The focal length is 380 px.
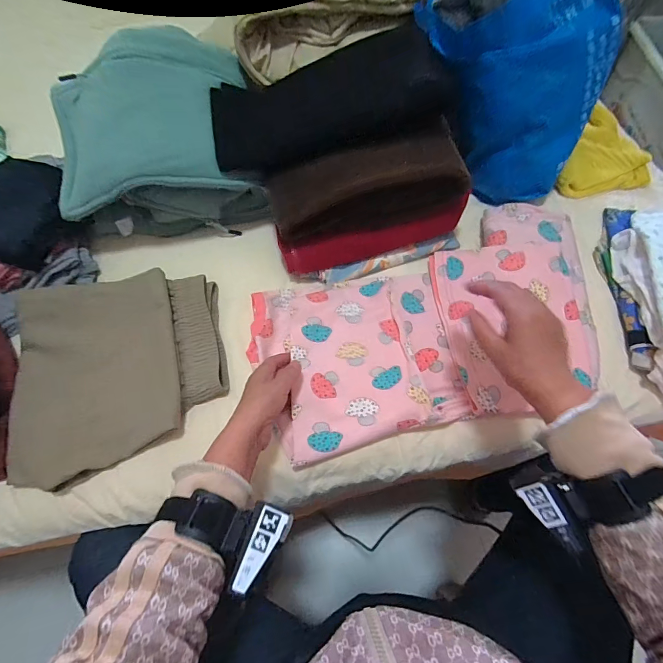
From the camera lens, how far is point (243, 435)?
0.353 m

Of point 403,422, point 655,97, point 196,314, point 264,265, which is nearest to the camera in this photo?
point 403,422

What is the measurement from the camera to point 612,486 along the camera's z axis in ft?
0.939

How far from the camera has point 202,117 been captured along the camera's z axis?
512 millimetres

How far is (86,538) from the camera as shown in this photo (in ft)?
1.482

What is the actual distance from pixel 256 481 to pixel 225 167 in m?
0.407

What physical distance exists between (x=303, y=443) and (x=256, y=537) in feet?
0.464

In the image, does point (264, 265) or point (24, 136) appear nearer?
point (264, 265)

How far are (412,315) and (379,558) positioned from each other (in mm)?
552

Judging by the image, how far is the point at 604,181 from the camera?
61.2 centimetres

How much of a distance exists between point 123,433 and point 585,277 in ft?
2.066

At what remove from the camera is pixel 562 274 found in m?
0.486

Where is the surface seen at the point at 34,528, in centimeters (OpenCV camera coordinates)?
(-34.8, 23.1, 44.0)

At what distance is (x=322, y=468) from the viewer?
1.489 ft

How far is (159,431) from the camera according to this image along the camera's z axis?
44.4 centimetres

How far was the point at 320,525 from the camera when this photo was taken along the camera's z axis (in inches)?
32.06

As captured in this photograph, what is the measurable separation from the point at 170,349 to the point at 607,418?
46.5 centimetres

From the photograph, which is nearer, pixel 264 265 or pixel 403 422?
pixel 403 422

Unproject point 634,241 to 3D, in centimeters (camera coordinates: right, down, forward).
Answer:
(41.2, -12.2, 51.0)

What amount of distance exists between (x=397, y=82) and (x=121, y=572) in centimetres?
57.6

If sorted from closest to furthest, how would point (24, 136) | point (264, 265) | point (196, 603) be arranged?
point (196, 603) < point (264, 265) < point (24, 136)

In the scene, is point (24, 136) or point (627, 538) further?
point (24, 136)

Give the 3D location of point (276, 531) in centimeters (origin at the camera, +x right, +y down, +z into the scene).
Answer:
(-4.5, 16.6, 31.2)
